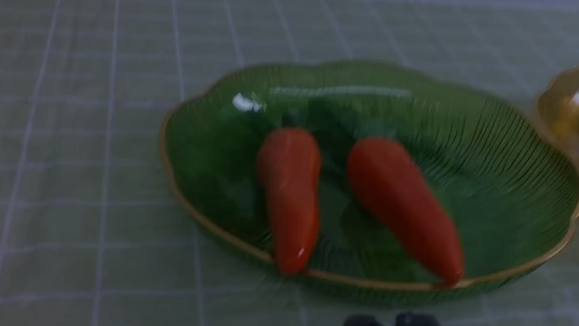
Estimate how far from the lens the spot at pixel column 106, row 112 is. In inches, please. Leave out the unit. 21.0
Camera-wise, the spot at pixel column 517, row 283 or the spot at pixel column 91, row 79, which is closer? spot at pixel column 517, row 283
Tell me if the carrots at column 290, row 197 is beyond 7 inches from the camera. yep
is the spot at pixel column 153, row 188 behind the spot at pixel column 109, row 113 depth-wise nope
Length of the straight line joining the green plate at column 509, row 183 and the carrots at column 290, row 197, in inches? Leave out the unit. 6.9
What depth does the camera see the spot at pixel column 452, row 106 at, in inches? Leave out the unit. 20.7
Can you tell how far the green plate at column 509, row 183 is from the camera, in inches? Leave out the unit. 18.8
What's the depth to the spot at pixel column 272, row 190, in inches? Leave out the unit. 15.3
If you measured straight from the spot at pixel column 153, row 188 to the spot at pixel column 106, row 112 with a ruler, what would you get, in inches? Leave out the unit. 3.8
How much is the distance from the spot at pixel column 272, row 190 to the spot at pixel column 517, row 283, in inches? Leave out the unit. 5.6
